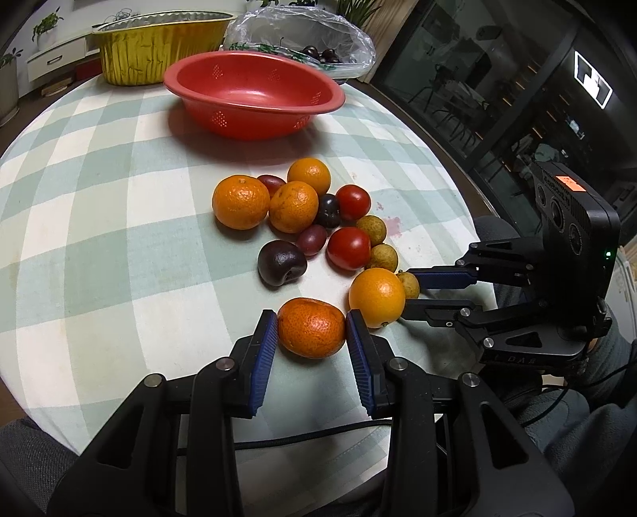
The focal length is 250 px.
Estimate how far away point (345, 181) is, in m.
0.242
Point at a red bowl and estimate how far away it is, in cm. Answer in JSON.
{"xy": [244, 96], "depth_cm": 26.9}
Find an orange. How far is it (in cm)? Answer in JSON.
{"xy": [310, 325], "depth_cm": 11.4}
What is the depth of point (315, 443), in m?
0.112
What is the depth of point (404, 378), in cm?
7.0
